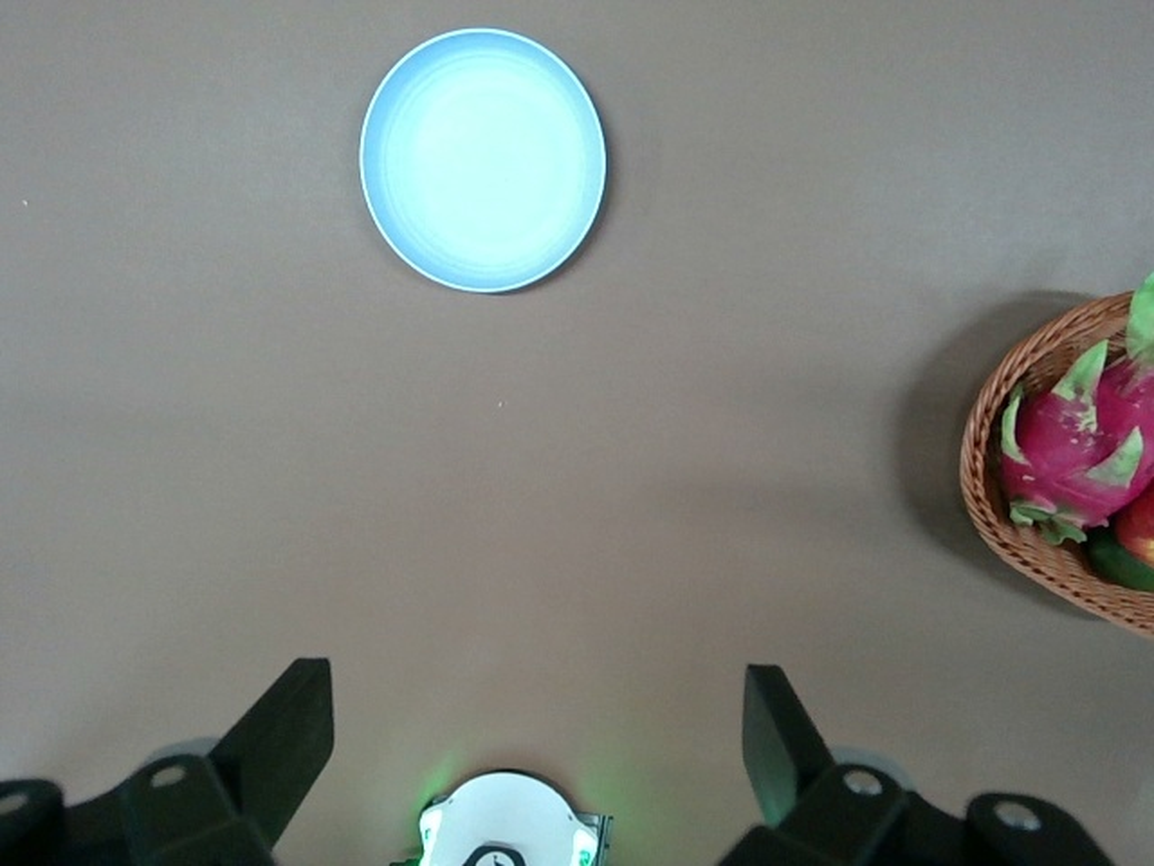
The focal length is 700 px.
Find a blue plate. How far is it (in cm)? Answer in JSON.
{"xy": [484, 159], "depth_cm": 57.0}
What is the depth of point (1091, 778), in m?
0.69
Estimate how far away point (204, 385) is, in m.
0.64
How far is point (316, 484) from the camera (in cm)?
65.7
